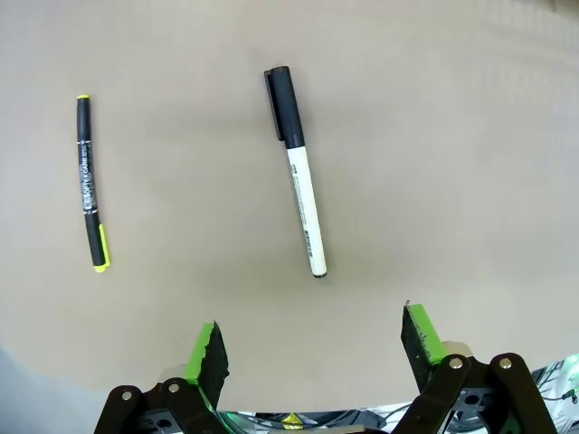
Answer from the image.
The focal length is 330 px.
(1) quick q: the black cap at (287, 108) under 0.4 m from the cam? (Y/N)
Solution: Y
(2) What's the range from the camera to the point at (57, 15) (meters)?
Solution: 0.178 m
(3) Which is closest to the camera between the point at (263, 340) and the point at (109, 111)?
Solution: The point at (109, 111)
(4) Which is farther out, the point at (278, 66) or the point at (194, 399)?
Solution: The point at (278, 66)
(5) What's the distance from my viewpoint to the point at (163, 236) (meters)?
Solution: 0.223 m
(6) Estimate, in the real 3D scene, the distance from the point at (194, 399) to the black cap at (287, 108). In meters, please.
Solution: 0.161 m
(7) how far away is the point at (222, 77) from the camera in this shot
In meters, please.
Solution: 0.193 m
